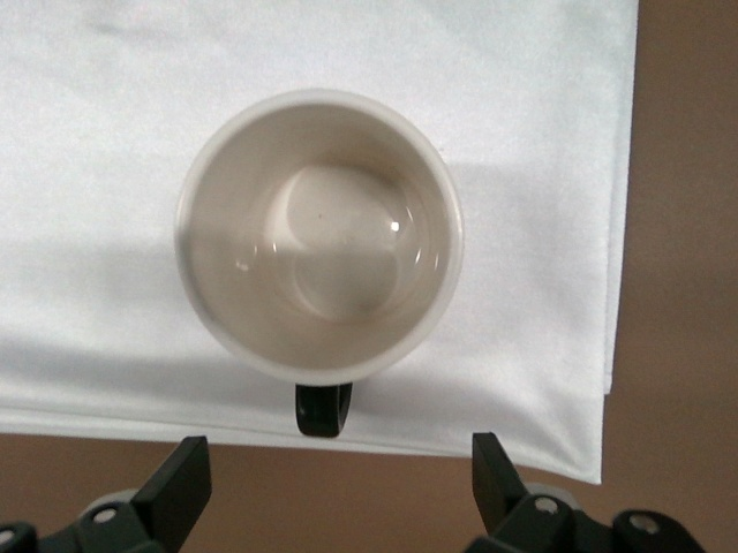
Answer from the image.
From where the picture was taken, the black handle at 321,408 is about 0.18 metres away.
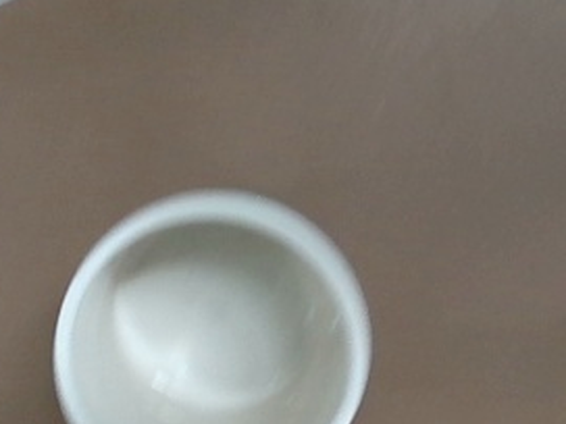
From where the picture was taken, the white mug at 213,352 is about 0.31 metres away.
